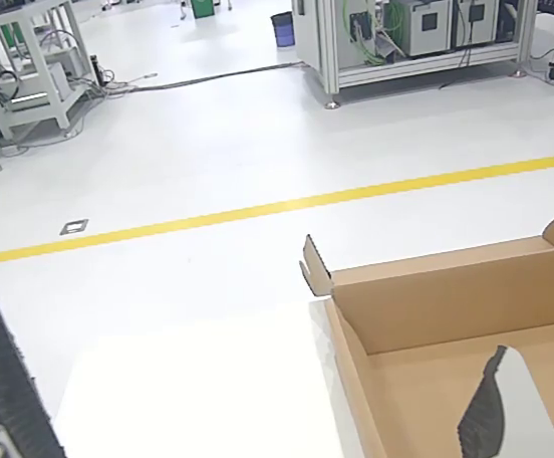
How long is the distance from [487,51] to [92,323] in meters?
2.761

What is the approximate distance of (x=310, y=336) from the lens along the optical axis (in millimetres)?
437

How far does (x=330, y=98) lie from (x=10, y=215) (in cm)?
197.0

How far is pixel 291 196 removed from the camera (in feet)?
7.285

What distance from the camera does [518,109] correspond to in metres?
2.689

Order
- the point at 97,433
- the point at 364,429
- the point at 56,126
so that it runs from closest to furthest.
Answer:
the point at 364,429 → the point at 97,433 → the point at 56,126

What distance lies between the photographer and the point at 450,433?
0.329 meters

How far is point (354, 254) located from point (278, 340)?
136.8cm

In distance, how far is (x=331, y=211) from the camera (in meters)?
2.055

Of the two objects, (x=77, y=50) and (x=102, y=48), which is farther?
(x=102, y=48)

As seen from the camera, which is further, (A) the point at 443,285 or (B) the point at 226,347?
(B) the point at 226,347

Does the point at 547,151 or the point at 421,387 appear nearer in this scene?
the point at 421,387

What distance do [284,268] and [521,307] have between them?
4.482ft

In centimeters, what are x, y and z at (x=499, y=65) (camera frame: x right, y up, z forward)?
(139.4, 101.1, 331.8)

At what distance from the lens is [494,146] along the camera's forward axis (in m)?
2.368

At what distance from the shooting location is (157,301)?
1.672 m

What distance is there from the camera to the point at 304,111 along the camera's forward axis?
10.204 ft

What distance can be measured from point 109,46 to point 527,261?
5579mm

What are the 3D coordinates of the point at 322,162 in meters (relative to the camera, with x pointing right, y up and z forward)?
(0.221, 0.318, 2.473)

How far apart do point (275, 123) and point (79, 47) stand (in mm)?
2196

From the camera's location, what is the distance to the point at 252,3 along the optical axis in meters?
5.909

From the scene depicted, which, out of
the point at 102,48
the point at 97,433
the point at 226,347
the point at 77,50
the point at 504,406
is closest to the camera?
the point at 504,406

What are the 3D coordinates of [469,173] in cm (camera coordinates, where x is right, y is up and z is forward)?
(81.8, 23.1, 217.8)
